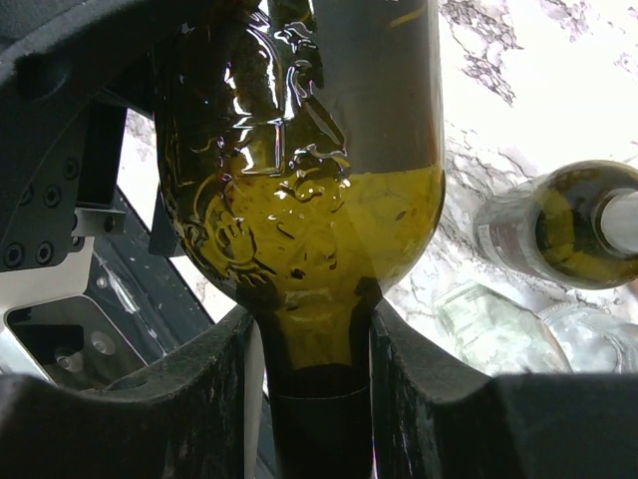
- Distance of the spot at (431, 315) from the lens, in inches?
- Somewhere near 16.9 inches.
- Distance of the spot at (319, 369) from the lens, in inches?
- Somewhere near 4.5 inches.
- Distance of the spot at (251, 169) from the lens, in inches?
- Somewhere near 3.8 inches.
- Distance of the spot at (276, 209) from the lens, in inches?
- Somewhere near 3.9 inches.
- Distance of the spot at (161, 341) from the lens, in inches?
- Somewhere near 18.8 inches.
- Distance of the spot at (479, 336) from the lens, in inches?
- Somewhere near 16.4 inches.
